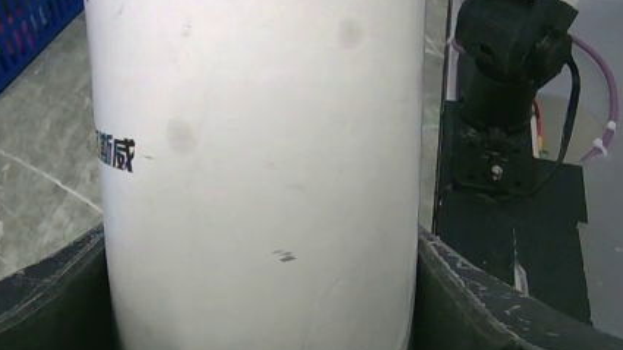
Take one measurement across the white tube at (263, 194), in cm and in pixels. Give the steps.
True span ≈ 5.6 cm
Edges: (103, 194), (418, 194)
Apparent span = 418 − 103 = 315 px
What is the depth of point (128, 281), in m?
0.10
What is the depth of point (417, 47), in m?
0.10
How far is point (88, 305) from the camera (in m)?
0.10
